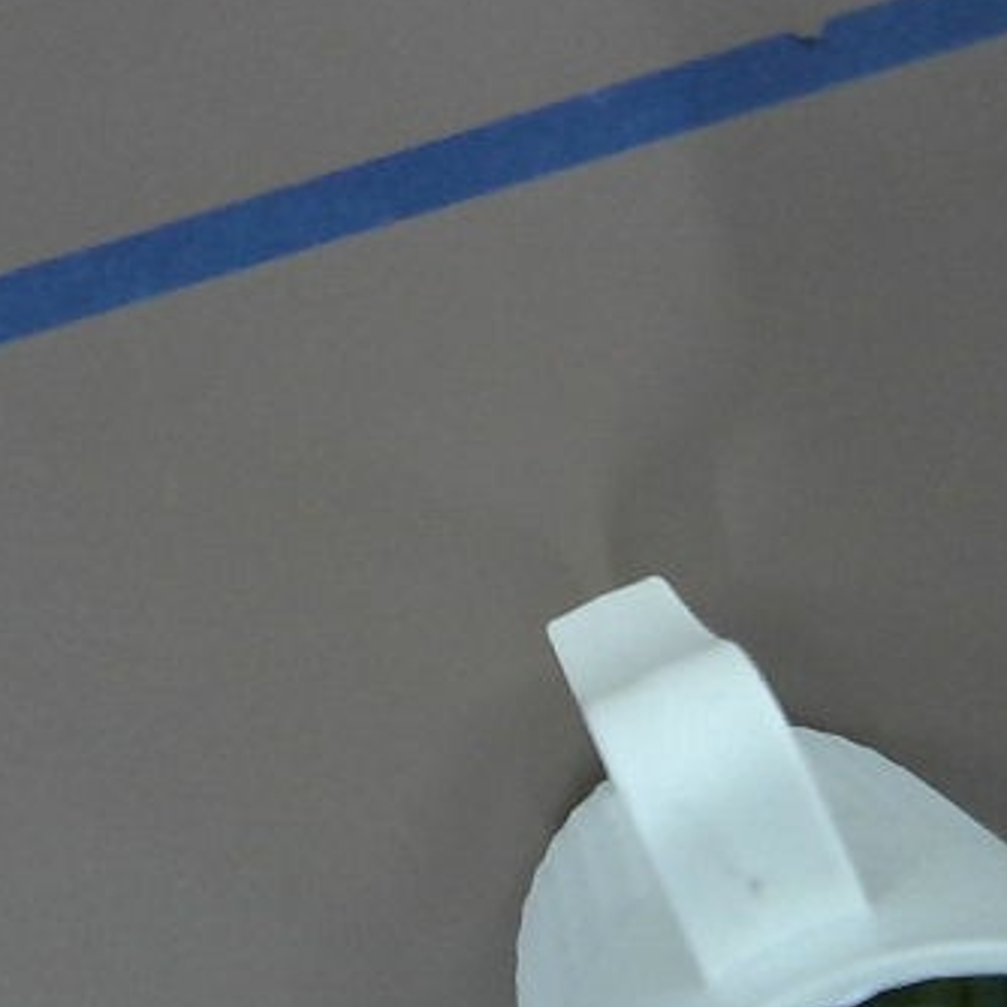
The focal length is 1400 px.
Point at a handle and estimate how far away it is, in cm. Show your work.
Location: (697, 746)
Opposite edges: (625, 803), (792, 727)
Apparent span = √((792 − 625)² + (803 − 727)²) = 183 px
True span ≈ 1.9 cm
Distance = focal length × true span ÷ apparent span = 1400 × 1.9 ÷ 183 = 14.5 cm
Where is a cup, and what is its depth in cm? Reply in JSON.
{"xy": [752, 878], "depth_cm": 14.6}
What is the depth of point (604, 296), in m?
0.22
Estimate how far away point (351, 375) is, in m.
0.22
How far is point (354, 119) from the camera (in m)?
0.21
